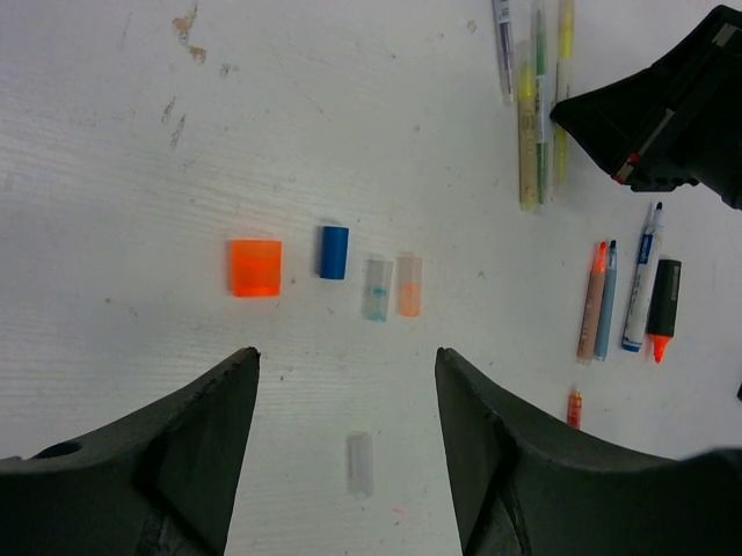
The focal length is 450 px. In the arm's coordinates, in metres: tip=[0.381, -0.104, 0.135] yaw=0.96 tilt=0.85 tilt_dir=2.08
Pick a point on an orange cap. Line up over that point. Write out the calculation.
Orange cap: pixel (256, 257)
Spot straight below the gripper: (263, 303)
Offset right in the picture ≈ -0.005 m
Offset up in the picture ≈ 0.027 m
Picture right, in the arm's axes = (cos(yaw), sin(yaw)) = (cos(0.96), sin(0.96)) = (0.574, 0.819)
Picture up, in the arm's axes = (-sin(yaw), cos(yaw)) = (-0.819, 0.574)
Move = offset right × picture right + offset up × picture up = -0.005 × (0.574, 0.819) + 0.027 × (-0.819, 0.574) = (-0.025, 0.011) m
New position = tip + move = (0.381, -0.104) + (-0.025, 0.011) = (0.356, -0.093) m
Length of the move = √((-0.025)² + 0.011²) = 0.027 m
Already lined up (within 0.02 m)? 0.027 ≥ 0.02, so no
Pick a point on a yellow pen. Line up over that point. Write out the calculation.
Yellow pen: pixel (526, 75)
Spot straight below the gripper: (263, 303)
Offset right in the picture ≈ 0.193 m
Offset up in the picture ≈ 0.157 m
Picture right, in the arm's axes = (cos(yaw), sin(yaw)) = (cos(0.96), sin(0.96)) = (0.574, 0.819)
Picture up, in the arm's axes = (-sin(yaw), cos(yaw)) = (-0.819, 0.574)
Move = offset right × picture right + offset up × picture up = 0.193 × (0.574, 0.819) + 0.157 × (-0.819, 0.574) = (-0.018, 0.248) m
New position = tip + move = (0.381, -0.104) + (-0.018, 0.248) = (0.363, 0.144) m
Length of the move = √((-0.018)² + 0.248²) = 0.249 m
Already lined up (within 0.02 m)? 0.249 ≥ 0.02, so no
